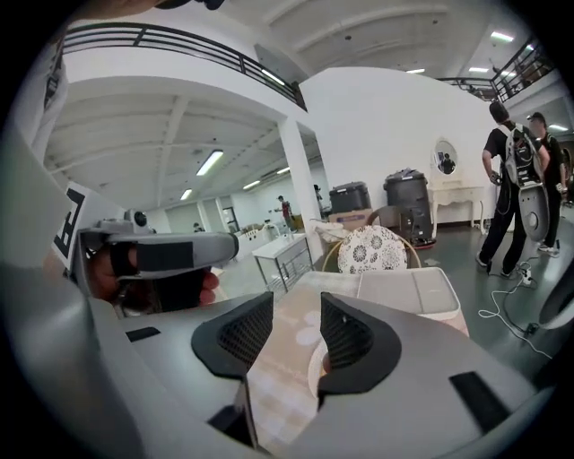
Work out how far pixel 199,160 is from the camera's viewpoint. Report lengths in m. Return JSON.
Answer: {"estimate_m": 2.49}
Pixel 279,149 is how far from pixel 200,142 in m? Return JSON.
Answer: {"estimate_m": 2.05}
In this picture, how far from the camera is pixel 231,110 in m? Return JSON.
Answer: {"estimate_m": 1.49}
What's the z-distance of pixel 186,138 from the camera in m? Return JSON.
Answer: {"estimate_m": 1.62}
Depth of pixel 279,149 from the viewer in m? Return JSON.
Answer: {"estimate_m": 3.36}
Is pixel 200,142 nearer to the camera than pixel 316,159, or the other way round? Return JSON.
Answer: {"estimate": "pixel 200,142"}
